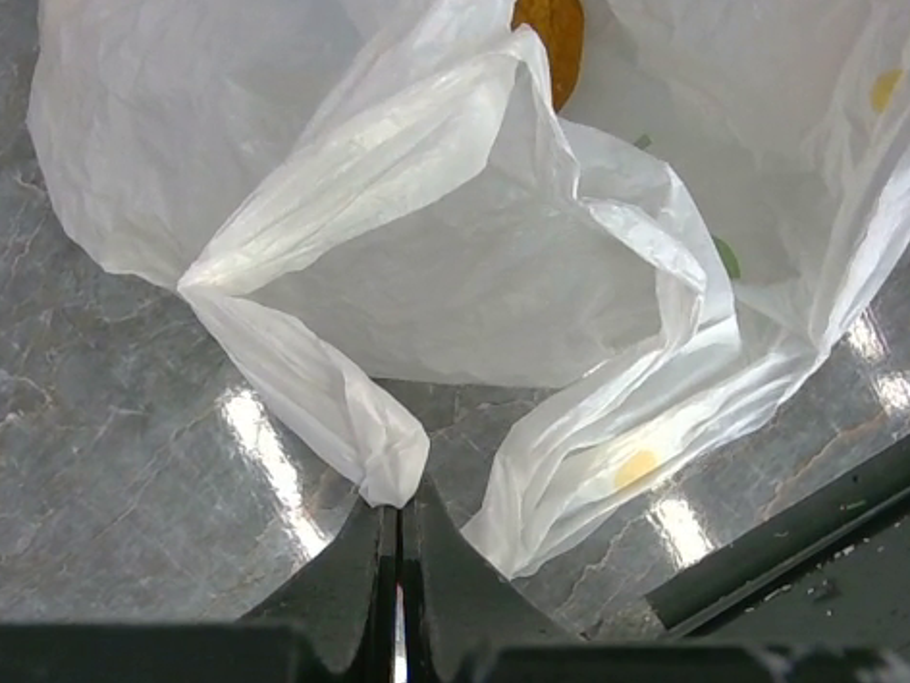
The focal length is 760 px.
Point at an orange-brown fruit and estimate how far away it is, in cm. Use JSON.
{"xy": [546, 6], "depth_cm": 30.5}
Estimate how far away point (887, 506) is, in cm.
38.9
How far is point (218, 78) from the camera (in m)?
0.284
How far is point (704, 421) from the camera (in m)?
0.176
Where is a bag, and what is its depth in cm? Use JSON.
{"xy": [384, 211], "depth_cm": 14.2}
